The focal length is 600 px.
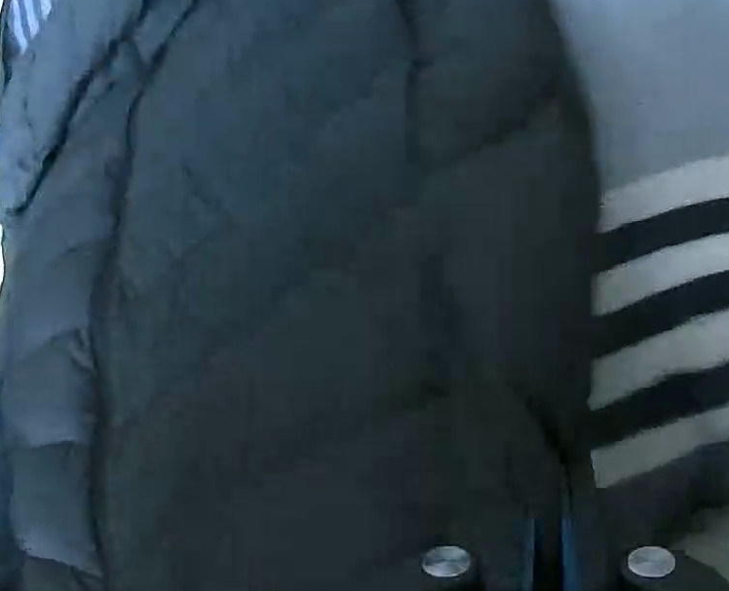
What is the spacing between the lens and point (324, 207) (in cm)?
21.3

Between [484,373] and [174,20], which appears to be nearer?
[484,373]

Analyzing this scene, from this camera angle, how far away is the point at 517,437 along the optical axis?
0.150m

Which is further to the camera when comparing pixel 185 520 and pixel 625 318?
pixel 185 520

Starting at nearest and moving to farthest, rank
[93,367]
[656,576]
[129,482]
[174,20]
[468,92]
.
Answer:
[656,576] → [468,92] → [129,482] → [93,367] → [174,20]

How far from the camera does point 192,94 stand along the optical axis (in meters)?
0.306

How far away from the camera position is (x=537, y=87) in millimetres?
173

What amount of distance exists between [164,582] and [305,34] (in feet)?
0.771

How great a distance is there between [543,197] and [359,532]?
0.109 m

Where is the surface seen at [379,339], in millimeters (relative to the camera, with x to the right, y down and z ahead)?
(4, 13, 184)

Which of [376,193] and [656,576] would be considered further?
[376,193]

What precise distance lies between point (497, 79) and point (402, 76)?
0.140 feet

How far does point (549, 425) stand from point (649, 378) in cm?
3.1

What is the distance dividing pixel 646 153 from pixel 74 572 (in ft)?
0.982

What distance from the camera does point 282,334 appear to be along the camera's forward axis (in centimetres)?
20.6

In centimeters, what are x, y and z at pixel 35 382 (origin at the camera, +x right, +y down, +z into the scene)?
(-20.4, 5.1, 32.3)

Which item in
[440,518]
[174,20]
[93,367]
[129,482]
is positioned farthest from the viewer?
[174,20]

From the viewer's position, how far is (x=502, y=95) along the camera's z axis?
6.97 inches

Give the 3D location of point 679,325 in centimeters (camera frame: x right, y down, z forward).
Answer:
(8.5, 0.9, 14.7)

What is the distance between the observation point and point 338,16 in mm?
243

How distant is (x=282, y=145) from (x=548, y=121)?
0.373 ft

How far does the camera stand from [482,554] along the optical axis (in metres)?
0.083

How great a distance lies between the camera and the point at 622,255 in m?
0.163
